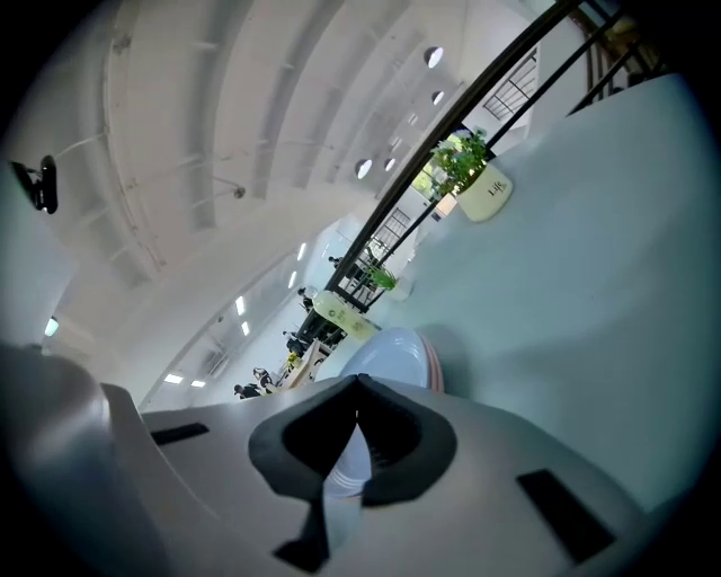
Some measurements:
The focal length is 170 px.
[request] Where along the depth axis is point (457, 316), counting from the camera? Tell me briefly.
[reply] 0.23 m or so.
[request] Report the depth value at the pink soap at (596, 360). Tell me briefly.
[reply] I can't find the pink soap in this picture.
